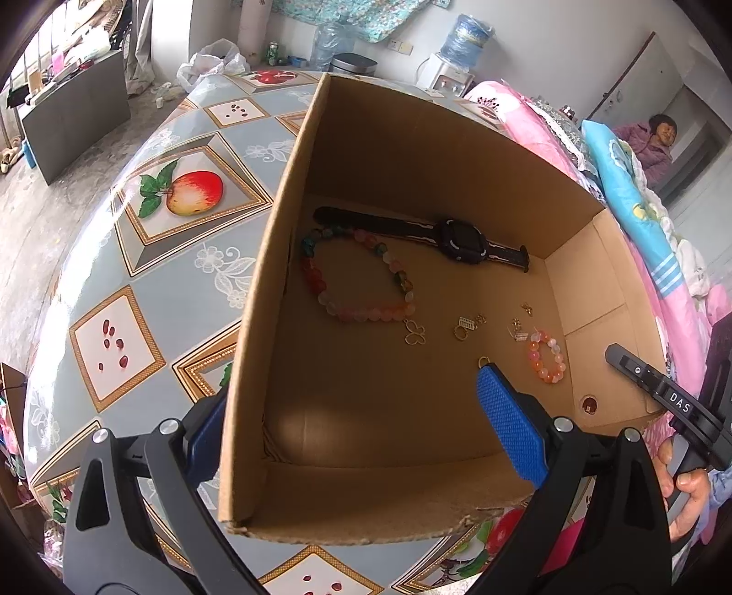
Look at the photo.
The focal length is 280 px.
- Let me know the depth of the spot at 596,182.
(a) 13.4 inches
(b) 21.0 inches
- (b) 21.0 inches
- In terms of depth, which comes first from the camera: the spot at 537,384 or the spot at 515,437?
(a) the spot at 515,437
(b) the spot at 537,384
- (a) the spot at 515,437
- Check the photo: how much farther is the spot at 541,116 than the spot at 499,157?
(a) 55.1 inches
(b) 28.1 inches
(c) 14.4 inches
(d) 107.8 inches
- (c) 14.4 inches
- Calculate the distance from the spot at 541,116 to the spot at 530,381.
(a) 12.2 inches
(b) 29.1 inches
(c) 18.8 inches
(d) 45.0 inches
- (b) 29.1 inches
